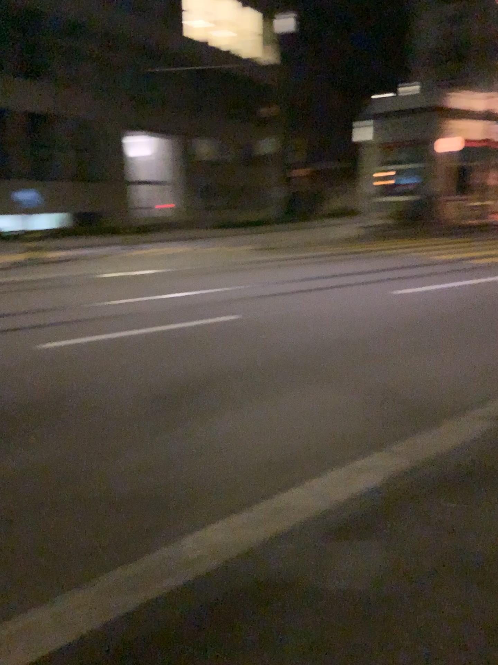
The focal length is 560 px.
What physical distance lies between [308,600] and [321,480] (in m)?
1.05

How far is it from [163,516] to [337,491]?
3.18ft

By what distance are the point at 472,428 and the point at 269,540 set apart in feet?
5.90

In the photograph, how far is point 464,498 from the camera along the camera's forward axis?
9.59ft

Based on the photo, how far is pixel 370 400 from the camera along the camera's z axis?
4625 millimetres

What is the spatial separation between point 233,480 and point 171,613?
1.27m

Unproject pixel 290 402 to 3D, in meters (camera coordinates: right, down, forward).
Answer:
(0.36, 0.65, 4.66)

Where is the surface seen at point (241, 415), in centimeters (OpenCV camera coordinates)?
(-5, 73, 448)

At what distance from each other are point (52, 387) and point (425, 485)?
10.9ft

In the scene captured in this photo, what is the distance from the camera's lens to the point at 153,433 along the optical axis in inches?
164

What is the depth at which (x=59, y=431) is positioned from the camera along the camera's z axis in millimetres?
4172

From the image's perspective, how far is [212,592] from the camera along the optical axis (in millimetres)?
2314

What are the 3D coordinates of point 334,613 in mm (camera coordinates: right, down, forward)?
(338, 1122, 2176)

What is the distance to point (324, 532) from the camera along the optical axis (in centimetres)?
271

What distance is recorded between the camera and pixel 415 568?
2.40 metres

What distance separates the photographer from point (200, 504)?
3180 mm

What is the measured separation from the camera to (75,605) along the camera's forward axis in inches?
90.7
